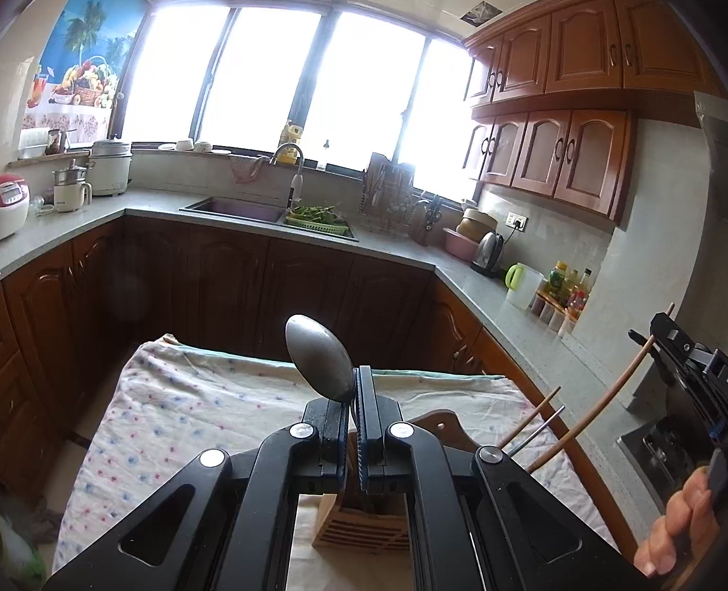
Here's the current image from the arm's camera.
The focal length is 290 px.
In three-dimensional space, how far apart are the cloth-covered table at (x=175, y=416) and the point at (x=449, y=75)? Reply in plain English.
The Euclidean distance from the cloth-covered table at (x=175, y=416) to the point at (x=449, y=75) measures 224.2 centimetres.
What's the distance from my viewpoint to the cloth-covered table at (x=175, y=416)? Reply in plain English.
In camera coordinates, the cloth-covered table at (x=175, y=416) has a depth of 30.6 centimetres.
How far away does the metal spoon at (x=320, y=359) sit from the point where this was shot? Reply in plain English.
The estimated depth of the metal spoon at (x=320, y=359) from the camera is 9.5 centimetres.
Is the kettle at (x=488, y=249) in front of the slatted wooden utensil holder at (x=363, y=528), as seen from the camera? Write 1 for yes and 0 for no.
0
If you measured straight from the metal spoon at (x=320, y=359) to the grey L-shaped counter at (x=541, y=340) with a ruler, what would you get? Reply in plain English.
Measured in 3D, the distance from the metal spoon at (x=320, y=359) to the grey L-shaped counter at (x=541, y=340) is 92.9 centimetres.
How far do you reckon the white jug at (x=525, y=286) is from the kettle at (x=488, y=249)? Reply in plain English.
The white jug at (x=525, y=286) and the kettle at (x=488, y=249) sit about 37.5 centimetres from each other.
